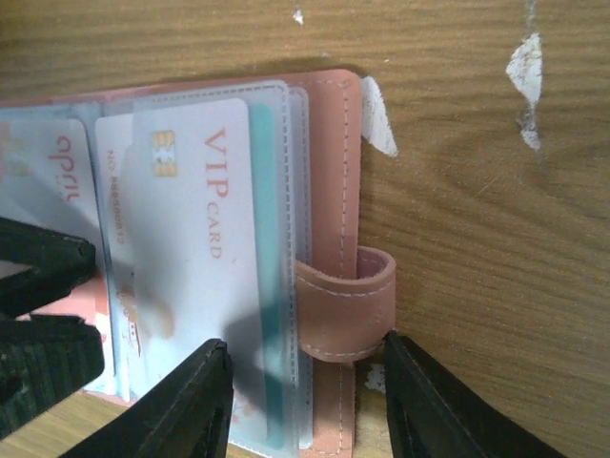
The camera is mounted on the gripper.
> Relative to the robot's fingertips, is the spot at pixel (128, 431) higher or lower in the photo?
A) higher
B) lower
B
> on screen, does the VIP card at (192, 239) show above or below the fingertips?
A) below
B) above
B
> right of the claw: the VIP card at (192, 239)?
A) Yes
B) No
B
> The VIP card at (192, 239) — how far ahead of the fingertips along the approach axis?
0.5 in
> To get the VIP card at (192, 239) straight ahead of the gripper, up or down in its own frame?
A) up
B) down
A
